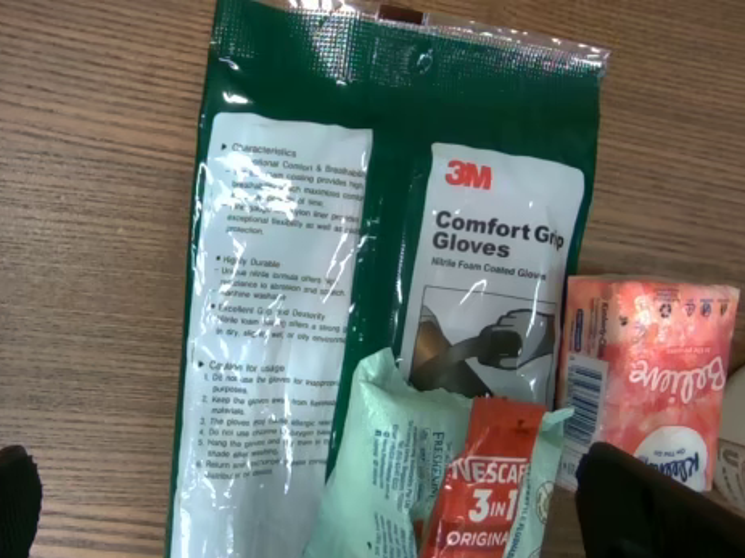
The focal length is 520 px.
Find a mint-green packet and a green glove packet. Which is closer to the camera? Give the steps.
Mint-green packet: at (383, 467), depth ≈ 13.9 cm
Green glove packet: at (277, 290), depth ≈ 16.6 cm
Depths: 13.9 < 16.6
Closer: mint-green packet
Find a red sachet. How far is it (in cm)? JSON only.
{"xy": [480, 499], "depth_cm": 13.1}
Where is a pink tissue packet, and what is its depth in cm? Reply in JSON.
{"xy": [647, 378], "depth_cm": 16.6}
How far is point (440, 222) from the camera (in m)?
0.17
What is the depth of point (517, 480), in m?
0.14
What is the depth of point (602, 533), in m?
0.09
